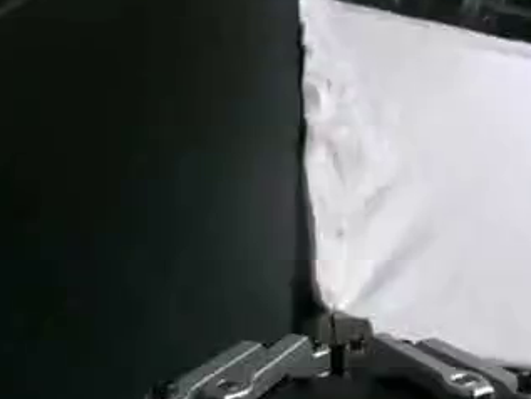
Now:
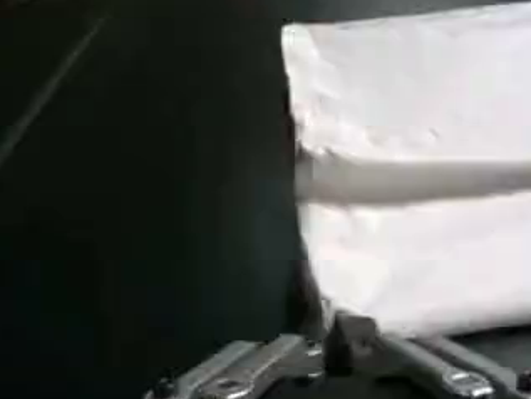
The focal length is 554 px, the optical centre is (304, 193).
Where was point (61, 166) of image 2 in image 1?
out of view
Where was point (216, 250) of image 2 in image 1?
[113, 293]
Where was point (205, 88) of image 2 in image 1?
[157, 86]
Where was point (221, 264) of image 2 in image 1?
[114, 313]
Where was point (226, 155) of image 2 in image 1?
[160, 172]
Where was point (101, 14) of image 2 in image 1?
out of view
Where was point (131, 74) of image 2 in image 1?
[76, 44]
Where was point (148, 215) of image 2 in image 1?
[39, 221]
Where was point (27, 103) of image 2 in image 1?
out of view
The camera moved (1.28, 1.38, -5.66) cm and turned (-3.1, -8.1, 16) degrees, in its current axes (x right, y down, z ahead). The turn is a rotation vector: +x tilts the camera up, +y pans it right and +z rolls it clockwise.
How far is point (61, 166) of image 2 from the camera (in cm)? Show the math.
Same point in image 1: out of view, so can't triangulate
Depth ≈ 37.2 cm
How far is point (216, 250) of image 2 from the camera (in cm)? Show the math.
Same point in image 1: (113, 293)
Lens distortion: small
Without the rotation = (113, 293) rotated by (3.1, 8.1, -16) degrees = (226, 296)
Shift in y = 296 - 250 = 46 px
Pixels from centre = 296 - 193 = 103 px
Depth = (focal length × move down - pixels from centre × move ahead) / shift = (554 × 1.38 - 103 × (-5.66)) / 46 = (764.52 - (-582.98)) / 46 = 1347.5 / 46 = 29.3 cm
